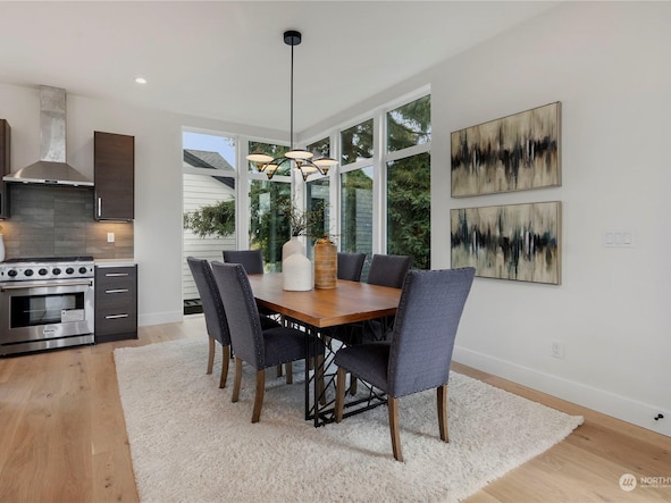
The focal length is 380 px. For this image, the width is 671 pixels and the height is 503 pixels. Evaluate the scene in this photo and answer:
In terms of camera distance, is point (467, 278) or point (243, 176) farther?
point (243, 176)

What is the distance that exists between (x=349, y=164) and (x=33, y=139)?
364cm

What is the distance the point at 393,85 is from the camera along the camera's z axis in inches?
164

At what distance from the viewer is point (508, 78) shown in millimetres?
3035

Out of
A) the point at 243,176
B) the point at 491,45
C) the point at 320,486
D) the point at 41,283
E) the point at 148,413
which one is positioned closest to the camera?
the point at 320,486

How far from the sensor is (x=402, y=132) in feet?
14.1

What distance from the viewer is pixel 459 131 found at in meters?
3.39

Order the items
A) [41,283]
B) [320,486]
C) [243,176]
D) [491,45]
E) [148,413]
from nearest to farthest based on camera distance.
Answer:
[320,486] → [148,413] → [491,45] → [41,283] → [243,176]

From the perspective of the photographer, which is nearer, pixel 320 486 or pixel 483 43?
pixel 320 486

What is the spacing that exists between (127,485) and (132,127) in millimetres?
4297

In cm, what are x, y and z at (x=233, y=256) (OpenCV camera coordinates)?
(-106, 5, 398)

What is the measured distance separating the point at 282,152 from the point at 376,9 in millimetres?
3588

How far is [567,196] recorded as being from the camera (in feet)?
8.67

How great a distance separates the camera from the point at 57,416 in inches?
97.0

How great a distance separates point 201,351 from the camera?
12.5ft

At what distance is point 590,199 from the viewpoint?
8.27 feet

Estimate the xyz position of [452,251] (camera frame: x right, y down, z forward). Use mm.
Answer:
(1070, 0, 3462)

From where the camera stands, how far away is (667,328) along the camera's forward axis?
7.21 ft

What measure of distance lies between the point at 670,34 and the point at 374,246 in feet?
10.2

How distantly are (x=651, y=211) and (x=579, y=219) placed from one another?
40cm

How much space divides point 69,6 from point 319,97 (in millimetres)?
2463

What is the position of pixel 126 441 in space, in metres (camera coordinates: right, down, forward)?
(-1.17, 1.06, 2.15)
